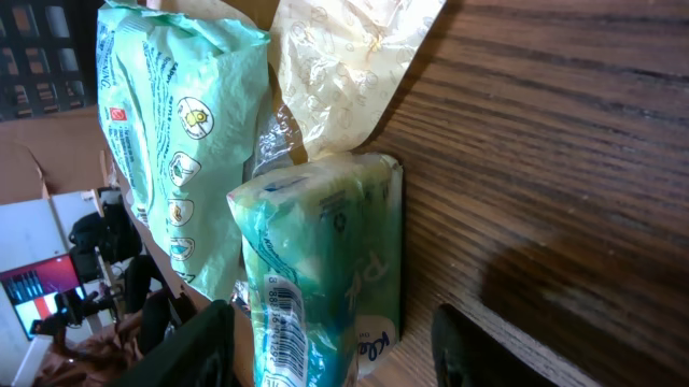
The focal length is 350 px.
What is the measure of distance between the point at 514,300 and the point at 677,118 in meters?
0.054

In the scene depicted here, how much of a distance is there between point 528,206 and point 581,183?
13 mm

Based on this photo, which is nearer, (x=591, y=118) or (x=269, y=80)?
(x=591, y=118)

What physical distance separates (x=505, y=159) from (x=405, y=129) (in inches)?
1.25

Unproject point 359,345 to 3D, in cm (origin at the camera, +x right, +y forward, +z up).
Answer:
(0.6, 11.0, -4.9)

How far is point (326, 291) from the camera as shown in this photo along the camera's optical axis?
8.9cm

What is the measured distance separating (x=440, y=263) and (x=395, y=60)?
62mm

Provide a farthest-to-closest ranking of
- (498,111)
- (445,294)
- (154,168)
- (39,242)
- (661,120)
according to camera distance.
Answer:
(39,242)
(154,168)
(445,294)
(498,111)
(661,120)

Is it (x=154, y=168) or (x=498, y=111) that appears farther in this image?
(x=154, y=168)

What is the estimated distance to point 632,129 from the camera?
0.065 metres

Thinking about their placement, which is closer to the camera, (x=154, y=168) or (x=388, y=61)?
(x=388, y=61)

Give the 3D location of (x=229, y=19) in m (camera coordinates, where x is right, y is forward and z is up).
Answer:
(-0.033, 0.102, 0.051)

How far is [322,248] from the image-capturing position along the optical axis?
87 mm

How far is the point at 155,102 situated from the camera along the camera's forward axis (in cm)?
11.8

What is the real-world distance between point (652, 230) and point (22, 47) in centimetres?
45.6

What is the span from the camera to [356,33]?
0.296ft

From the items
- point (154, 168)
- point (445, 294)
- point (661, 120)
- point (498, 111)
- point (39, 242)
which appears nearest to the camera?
point (661, 120)

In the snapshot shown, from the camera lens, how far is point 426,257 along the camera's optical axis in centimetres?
11.2

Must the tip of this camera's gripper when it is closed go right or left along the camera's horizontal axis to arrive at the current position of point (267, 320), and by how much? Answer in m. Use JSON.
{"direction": "left", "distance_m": 0.022}

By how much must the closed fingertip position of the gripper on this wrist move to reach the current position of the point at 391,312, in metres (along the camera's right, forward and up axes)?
(0.017, 0.024, -0.006)

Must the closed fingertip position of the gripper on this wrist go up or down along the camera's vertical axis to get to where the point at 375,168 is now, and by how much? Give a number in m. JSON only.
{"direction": "up", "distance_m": 0.042}

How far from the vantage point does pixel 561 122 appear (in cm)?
7.4

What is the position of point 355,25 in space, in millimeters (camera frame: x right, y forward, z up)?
(4, 89, 43)

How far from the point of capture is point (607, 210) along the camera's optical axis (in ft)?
0.233

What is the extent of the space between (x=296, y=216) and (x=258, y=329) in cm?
4.6

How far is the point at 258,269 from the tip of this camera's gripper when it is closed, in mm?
26

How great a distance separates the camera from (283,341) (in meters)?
0.101
